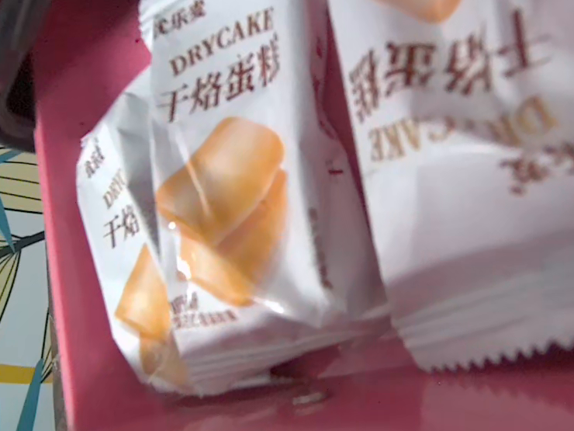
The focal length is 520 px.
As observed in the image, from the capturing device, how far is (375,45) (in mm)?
77

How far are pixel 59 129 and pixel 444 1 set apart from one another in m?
0.119

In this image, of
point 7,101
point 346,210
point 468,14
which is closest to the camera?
point 468,14

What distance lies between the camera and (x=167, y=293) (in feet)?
0.378

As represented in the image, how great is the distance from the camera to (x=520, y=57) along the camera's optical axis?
0.210ft

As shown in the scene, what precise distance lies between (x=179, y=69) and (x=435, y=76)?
0.060 metres

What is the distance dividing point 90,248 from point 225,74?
0.221 ft

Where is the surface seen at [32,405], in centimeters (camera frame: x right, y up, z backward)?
(-25.9, -17.9, -57.7)

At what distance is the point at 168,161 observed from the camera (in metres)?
0.111

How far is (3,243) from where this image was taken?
566mm

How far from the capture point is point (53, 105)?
15.2 centimetres

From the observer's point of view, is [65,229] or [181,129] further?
[65,229]

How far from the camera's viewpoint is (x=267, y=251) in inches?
3.87

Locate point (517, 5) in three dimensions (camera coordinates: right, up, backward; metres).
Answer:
(0.030, 0.025, -0.063)

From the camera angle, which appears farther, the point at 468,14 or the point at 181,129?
the point at 181,129

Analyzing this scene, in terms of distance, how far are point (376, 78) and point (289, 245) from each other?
0.109ft

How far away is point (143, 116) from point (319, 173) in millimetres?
56

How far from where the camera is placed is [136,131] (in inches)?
5.07

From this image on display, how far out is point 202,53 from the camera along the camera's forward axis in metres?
0.108

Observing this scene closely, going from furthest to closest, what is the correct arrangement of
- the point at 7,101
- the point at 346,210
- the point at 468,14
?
the point at 7,101
the point at 346,210
the point at 468,14

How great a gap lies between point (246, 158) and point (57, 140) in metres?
0.078

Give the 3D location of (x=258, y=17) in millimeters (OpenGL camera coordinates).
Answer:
(-5, 36, -99)
